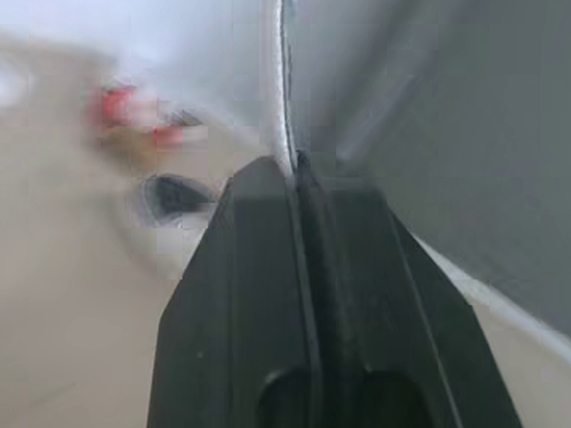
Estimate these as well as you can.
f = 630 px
the point at (435, 342) depth from viewpoint: 6.4 centimeters
viewer distance to the point at (376, 206): 7.5 centimeters
real distance the point at (312, 241) to the point at (376, 206): 0.9 centimeters
line length the point at (400, 291) to the point at (435, 342): 0.6 centimeters
the point at (311, 270) depth value: 7.0 centimeters
the point at (400, 291) depth (from camera): 6.6 centimeters
